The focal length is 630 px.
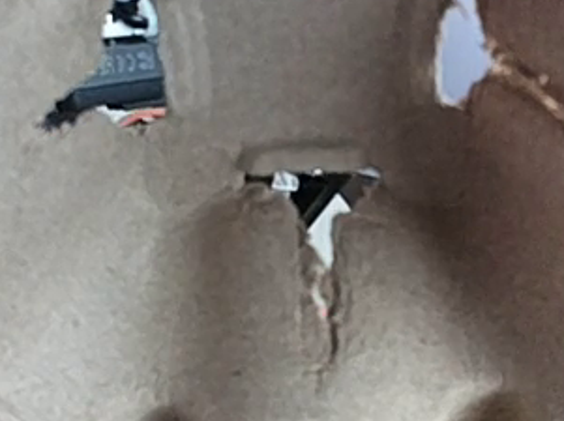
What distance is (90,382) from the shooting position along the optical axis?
0.076m

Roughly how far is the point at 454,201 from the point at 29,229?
0.179 feet

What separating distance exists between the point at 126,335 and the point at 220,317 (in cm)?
1.3

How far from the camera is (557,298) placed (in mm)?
71

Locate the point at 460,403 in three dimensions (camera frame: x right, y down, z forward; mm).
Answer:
(23, 26, 78)

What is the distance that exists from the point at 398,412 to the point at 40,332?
45mm

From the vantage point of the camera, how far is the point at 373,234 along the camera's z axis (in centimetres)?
8.2

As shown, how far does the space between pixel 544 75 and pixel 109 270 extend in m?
0.058

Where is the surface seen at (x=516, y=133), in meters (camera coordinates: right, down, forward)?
(0.028, -0.009, 0.072)

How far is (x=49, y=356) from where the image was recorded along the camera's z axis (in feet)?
0.239

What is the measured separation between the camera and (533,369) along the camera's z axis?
7.5 centimetres

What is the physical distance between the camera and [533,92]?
0.067m

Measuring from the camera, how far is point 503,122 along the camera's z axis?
0.073 metres

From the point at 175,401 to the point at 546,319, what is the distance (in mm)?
48

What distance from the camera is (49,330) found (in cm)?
7.3

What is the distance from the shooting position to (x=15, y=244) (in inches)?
2.66

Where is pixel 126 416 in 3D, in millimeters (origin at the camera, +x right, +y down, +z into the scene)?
(-20, 27, 78)
